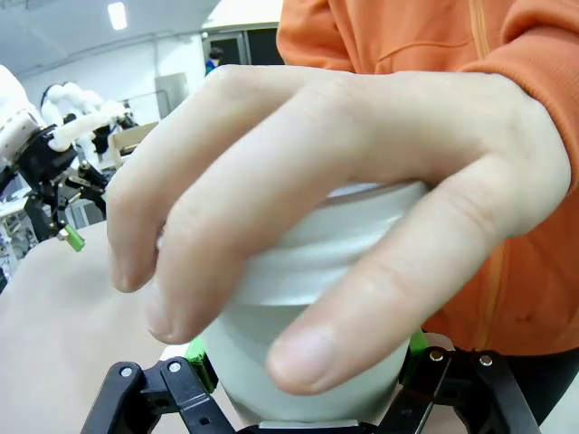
Between the cup at pixel <249, 369> and the point at <93, 372>, the distance is 323 millimeters.
The z-distance from the camera to the point at <59, 388> is 270 millimeters.
As the crow flies, the point at <99, 192> to the point at <222, 14> is 5736 millimeters.
The scene depth at the point at <30, 70> is 3825 millimeters.
Of the point at <99, 192> and the cup at pixel <249, 369>, the more distant from the viewpoint is the point at <99, 192>.
The scene depth at the point at <14, 153> is 327 millimeters.
